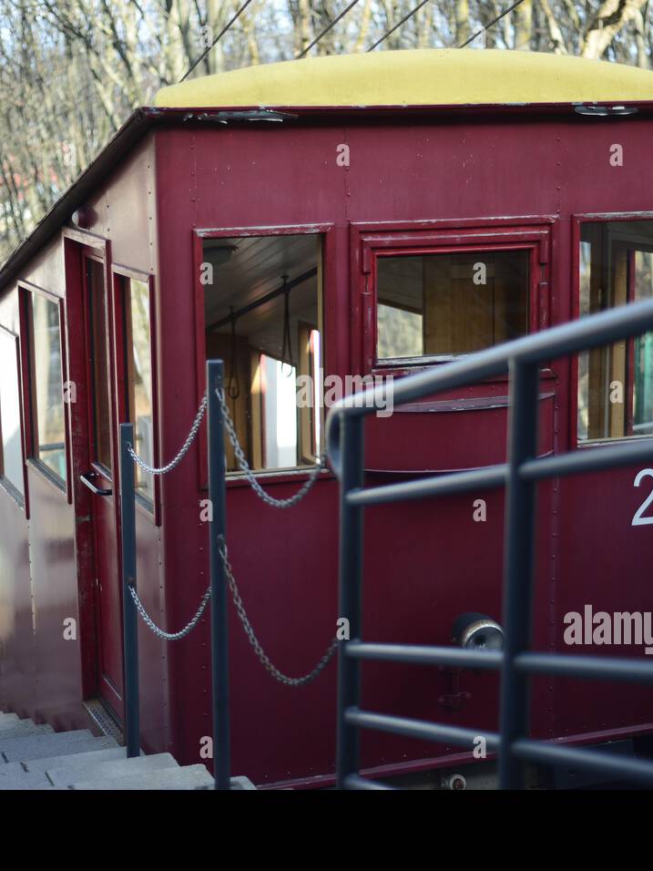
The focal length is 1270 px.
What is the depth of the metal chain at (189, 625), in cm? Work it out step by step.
Endpoints: (131, 598), (210, 597)
True size ≈ 30.5 cm
Size in pixels = √((210 − 131)² + (598 − 597)²) = 79 px
Distance from the camera = focal length × true size ÷ size in pixels = 1270 × 30.5 ÷ 79 = 490.3 cm
